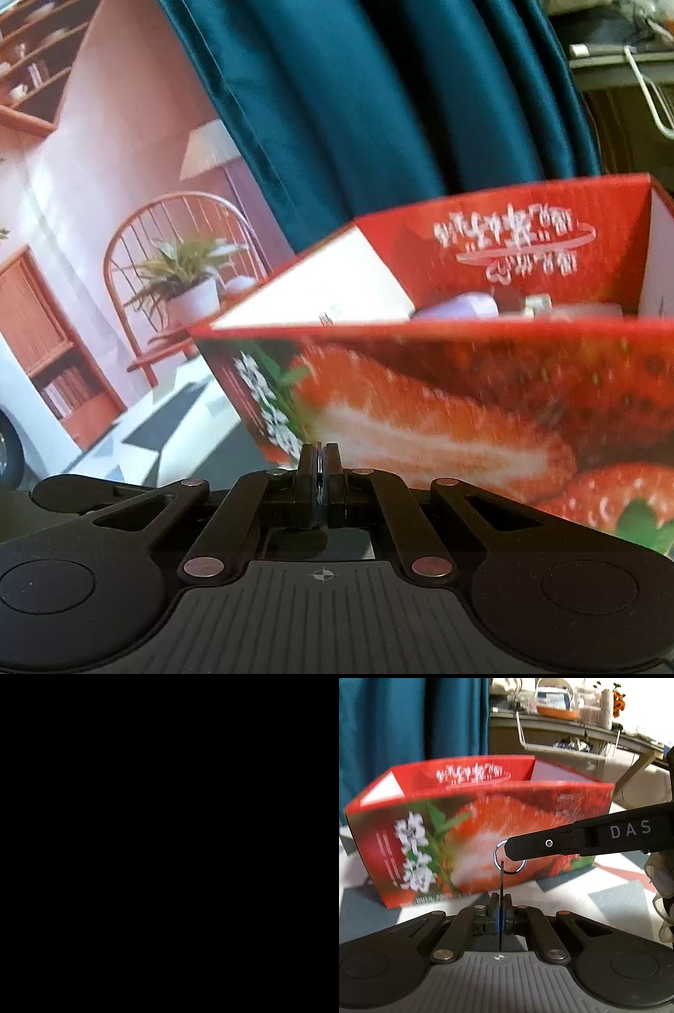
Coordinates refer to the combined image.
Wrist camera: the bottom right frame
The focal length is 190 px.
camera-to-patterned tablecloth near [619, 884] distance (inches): 9.7
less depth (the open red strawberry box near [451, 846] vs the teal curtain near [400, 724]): open red strawberry box
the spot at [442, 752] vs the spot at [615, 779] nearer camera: spot at [442, 752]
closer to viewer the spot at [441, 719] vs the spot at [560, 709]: spot at [441, 719]
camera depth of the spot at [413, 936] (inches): 2.6
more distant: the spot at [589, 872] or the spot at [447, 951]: spot at [589, 872]
